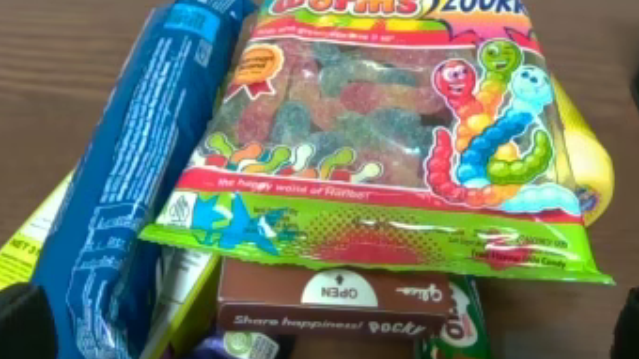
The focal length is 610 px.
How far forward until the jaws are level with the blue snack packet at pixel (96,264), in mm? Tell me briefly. 72mm more.
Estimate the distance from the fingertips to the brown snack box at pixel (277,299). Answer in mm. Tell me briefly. roughly 101mm
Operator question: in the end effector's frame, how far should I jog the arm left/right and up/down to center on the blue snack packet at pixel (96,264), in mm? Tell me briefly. Go 70mm left and 52mm down.
